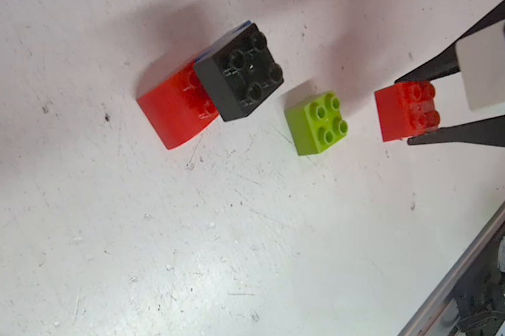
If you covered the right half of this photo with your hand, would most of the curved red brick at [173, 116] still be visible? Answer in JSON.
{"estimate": "yes"}
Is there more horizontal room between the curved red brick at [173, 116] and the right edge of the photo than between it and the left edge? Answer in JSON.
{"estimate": "yes"}
